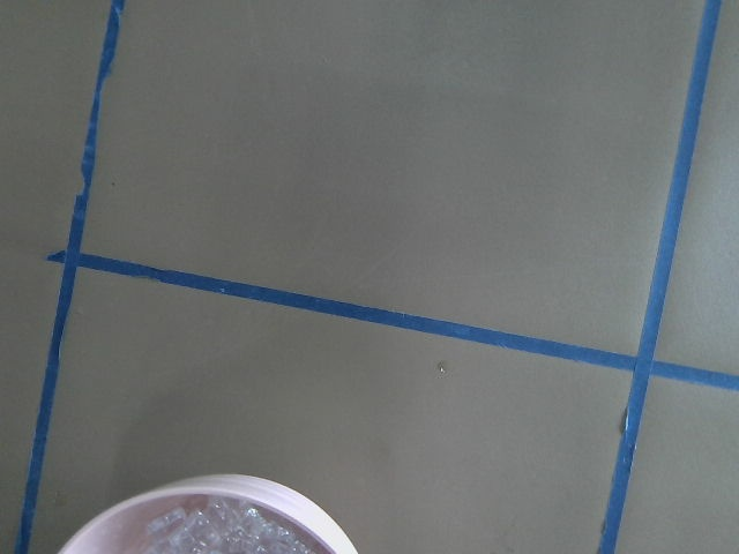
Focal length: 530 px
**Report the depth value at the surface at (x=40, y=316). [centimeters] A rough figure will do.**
The surface at (x=40, y=316) sits about 39 cm away.

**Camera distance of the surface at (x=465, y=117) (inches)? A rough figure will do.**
It's 14 in away.

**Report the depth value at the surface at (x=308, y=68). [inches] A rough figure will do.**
Somewhere near 15 in.

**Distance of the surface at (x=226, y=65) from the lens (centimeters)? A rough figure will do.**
It's roughly 38 cm from the lens.

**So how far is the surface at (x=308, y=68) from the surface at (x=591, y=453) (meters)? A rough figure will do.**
Straight line: 0.33 m.

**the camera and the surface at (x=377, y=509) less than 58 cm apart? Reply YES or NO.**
YES

